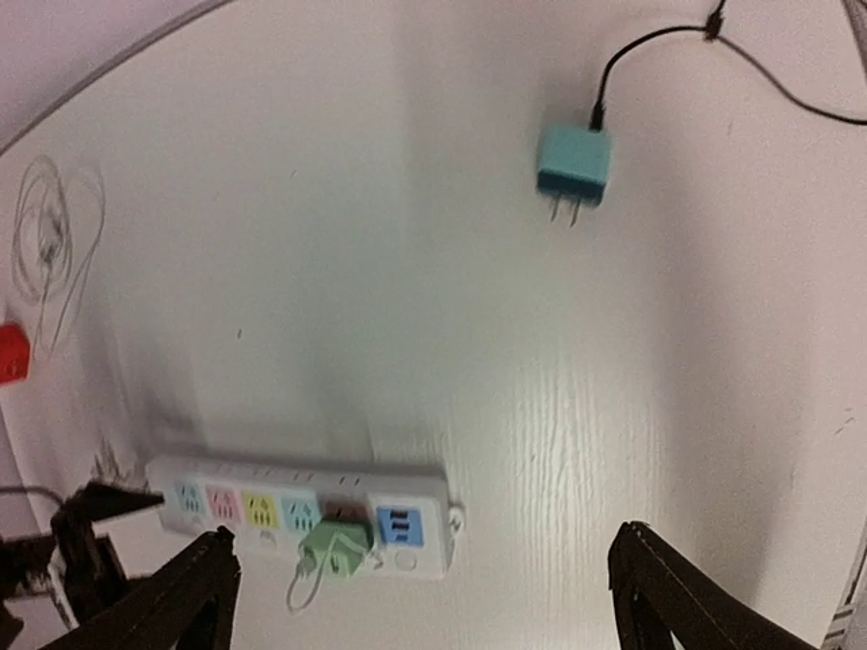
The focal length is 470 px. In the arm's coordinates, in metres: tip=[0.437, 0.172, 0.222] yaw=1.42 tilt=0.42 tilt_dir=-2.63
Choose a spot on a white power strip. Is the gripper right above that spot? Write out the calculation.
White power strip: pixel (268, 504)
Where the gripper would land: (508, 358)
Error right in the image: about -0.186 m
Error up in the image: about -0.126 m
Image right, in the arm's axes = (cos(yaw), sin(yaw)) = (cos(1.42), sin(1.42)) = (0.150, 0.989)
Image up, in the arm's axes = (-sin(yaw), cos(yaw)) = (-0.989, 0.150)
Move = error right * image right + error up * image up = -0.186 * (0.150, 0.989) + (-0.126) * (-0.989, 0.150) = (0.097, -0.203) m
New position = tip + move = (0.437, 0.172) + (0.097, -0.203) = (0.534, -0.031) m
Length of the move = sqrt(0.097^2 + (-0.203)^2) = 0.225 m
Lined up (within 0.02 m)? 0.225 >= 0.02, so no
